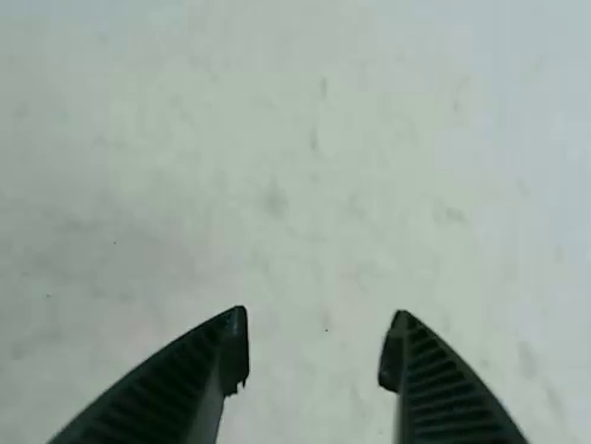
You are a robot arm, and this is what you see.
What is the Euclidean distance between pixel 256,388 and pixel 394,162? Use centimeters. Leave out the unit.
13.1
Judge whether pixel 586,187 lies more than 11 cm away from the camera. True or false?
true
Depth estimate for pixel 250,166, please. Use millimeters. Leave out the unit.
280
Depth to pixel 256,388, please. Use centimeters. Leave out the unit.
25.4
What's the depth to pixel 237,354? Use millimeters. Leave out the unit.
124
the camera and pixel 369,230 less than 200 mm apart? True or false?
false
